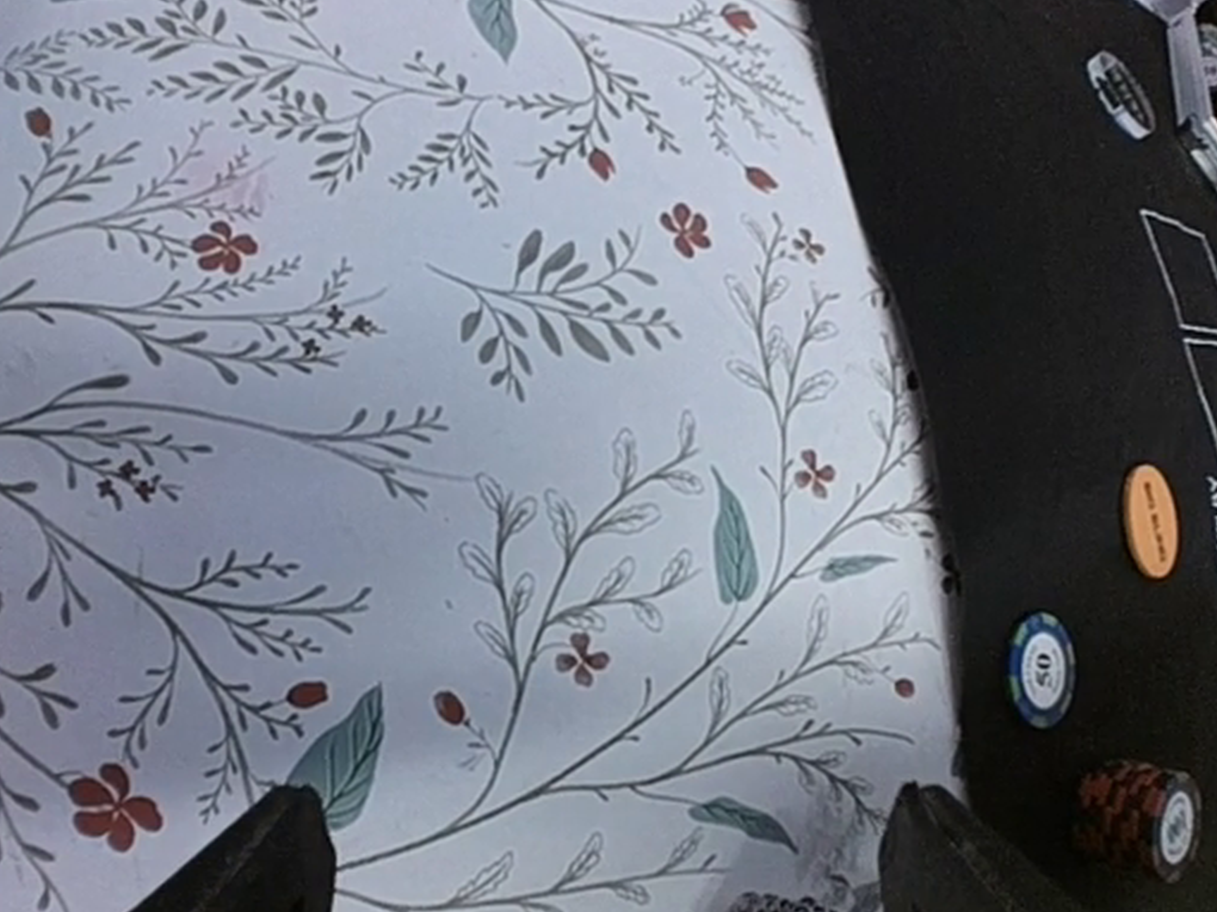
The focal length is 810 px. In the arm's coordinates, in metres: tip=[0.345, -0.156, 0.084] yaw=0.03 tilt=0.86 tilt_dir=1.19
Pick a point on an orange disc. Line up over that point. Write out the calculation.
Orange disc: pixel (1151, 524)
Spot straight below the gripper: (456, 773)
Gap right in the image ~ 0.284 m
Gap up in the image ~ 0.072 m
Image right, in the arm's axes = (cos(yaw), sin(yaw)) = (cos(0.03), sin(0.03)) = (1.000, 0.030)
Image up, in the arm's axes = (-sin(yaw), cos(yaw)) = (-0.030, 1.000)
Move = gap right * image right + gap up * image up = 0.284 * (1.000, 0.030) + 0.072 * (-0.030, 1.000) = (0.282, 0.081) m
Goal = tip + move = (0.345, -0.156) + (0.282, 0.081) = (0.627, -0.075) m
Length of the move = sqrt(0.282**2 + 0.081**2) = 0.293 m
Already lined up (within 0.02 m)? 0.293 >= 0.02, so no
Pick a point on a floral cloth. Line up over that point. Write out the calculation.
Floral cloth: pixel (382, 385)
Spot straight below the gripper: (456, 773)
Gap right in the image ~ -0.020 m
Gap up in the image ~ 0.086 m
Image right, in the arm's axes = (cos(yaw), sin(yaw)) = (cos(0.03), sin(0.03)) = (1.000, 0.030)
Image up, in the arm's axes = (-sin(yaw), cos(yaw)) = (-0.030, 1.000)
Move = gap right * image right + gap up * image up = -0.020 * (1.000, 0.030) + 0.086 * (-0.030, 1.000) = (-0.023, 0.085) m
Goal = tip + move = (0.345, -0.156) + (-0.023, 0.085) = (0.322, -0.071) m
Length of the move = sqrt((-0.023)**2 + 0.085**2) = 0.088 m
Already lined up (within 0.02 m)? 0.088 >= 0.02, so no
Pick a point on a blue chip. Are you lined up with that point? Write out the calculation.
Blue chip: pixel (1039, 662)
Spot straight below the gripper: (456, 773)
Gap right in the image ~ 0.193 m
Gap up in the image ~ 0.019 m
Image right, in the arm's axes = (cos(yaw), sin(yaw)) = (cos(0.03), sin(0.03)) = (1.000, 0.030)
Image up, in the arm's axes = (-sin(yaw), cos(yaw)) = (-0.030, 1.000)
Move = gap right * image right + gap up * image up = 0.193 * (1.000, 0.030) + 0.019 * (-0.030, 1.000) = (0.192, 0.025) m
Goal = tip + move = (0.345, -0.156) + (0.192, 0.025) = (0.537, -0.131) m
Length of the move = sqrt(0.192**2 + 0.025**2) = 0.194 m
Lined up (within 0.02 m)? 0.194 >= 0.02, so no
